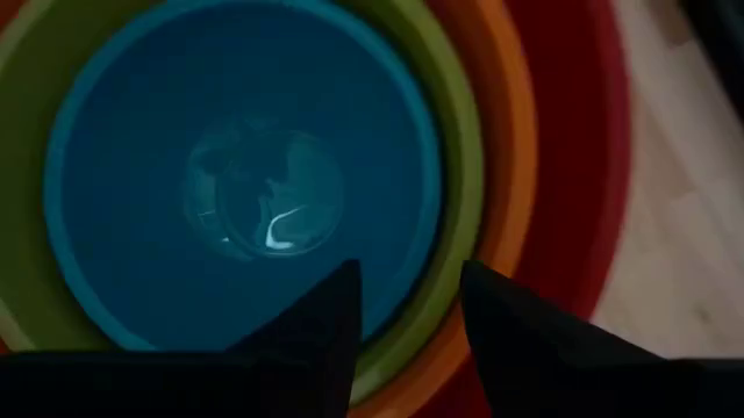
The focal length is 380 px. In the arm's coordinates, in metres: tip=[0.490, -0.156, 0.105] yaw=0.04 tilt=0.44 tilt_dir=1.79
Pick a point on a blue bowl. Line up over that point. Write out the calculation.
Blue bowl: pixel (244, 170)
Spot straight below the gripper: (409, 267)
Gap right in the image ≈ -0.080 m
Gap up in the image ≈ 0.043 m
Image right, in the arm's axes = (cos(yaw), sin(yaw)) = (cos(0.04), sin(0.04)) = (0.999, 0.040)
Image up, in the arm's axes = (-sin(yaw), cos(yaw)) = (-0.040, 0.999)
Move = gap right × image right + gap up × image up = -0.080 × (0.999, 0.040) + 0.043 × (-0.040, 0.999) = (-0.082, 0.040) m
New position = tip + move = (0.490, -0.156) + (-0.082, 0.040) = (0.408, -0.116) m
Length of the move = √((-0.082)² + 0.040²) = 0.091 m
Already lined up (within 0.02 m)? 0.091 ≥ 0.02, so no
